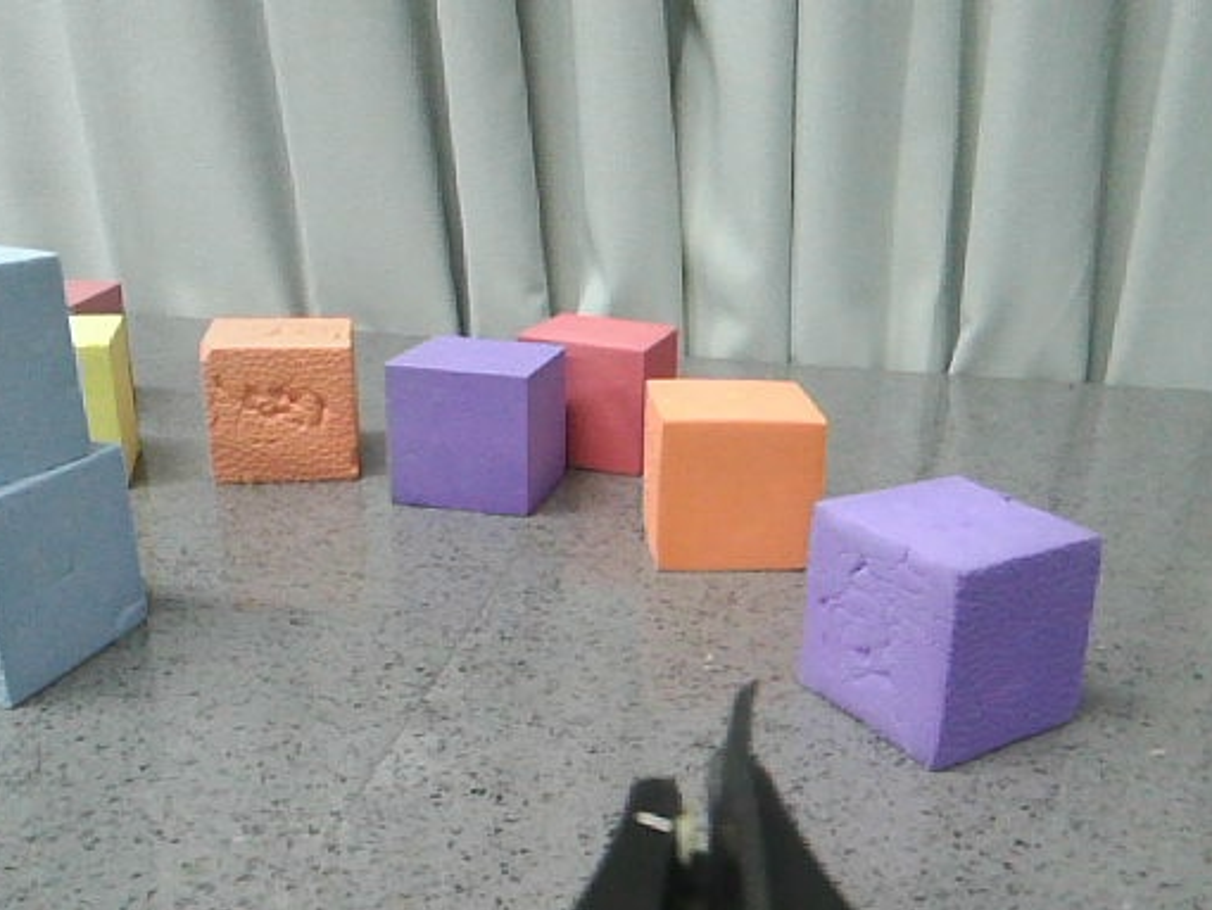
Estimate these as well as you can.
The width across the block seen at (733, 476) works out to 66 mm.
In reality, the purple cube seen at (951, 592) is 79 mm wide.
Measured from the camera, the block seen at (733, 476) is 424 mm away.
The block seen at (733, 476) and the purple cube seen at (951, 592) are 140 mm apart.
The distance from the camera to the purple cube seen at (951, 592) is 299 mm.
